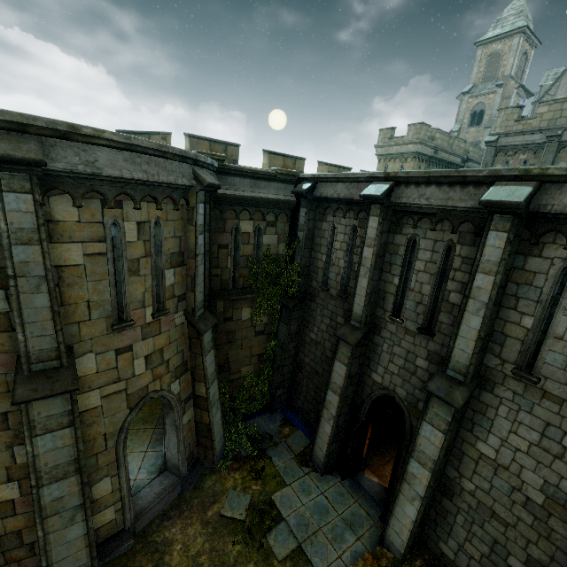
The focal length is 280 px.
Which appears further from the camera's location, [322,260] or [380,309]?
[322,260]

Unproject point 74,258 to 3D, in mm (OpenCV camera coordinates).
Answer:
(-4321, -523, 5871)

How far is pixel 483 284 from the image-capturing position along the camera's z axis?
6246 mm

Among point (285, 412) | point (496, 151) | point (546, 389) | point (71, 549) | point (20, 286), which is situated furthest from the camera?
point (496, 151)

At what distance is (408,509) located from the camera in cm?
757

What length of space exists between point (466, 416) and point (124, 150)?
9964mm

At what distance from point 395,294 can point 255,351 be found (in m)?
6.46

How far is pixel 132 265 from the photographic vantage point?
22.1 feet

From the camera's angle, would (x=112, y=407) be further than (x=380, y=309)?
No

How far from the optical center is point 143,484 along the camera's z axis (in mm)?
9453

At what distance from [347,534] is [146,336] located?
829cm

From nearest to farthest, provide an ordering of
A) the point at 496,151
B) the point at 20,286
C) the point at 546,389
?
the point at 20,286 → the point at 546,389 → the point at 496,151

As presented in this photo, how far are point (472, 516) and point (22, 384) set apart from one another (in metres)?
10.6

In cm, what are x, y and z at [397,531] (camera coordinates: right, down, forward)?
(314, 684, 783)

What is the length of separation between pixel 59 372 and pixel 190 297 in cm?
359

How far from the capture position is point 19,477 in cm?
628

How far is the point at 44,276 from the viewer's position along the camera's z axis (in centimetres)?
539

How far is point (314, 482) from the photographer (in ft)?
32.7

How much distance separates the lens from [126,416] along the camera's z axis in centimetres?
740

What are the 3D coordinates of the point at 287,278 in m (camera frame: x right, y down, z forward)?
(0.18, -0.22, 12.63)

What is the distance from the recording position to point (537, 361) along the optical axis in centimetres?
599

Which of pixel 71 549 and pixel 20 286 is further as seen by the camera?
pixel 71 549

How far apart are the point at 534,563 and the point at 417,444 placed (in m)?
2.94
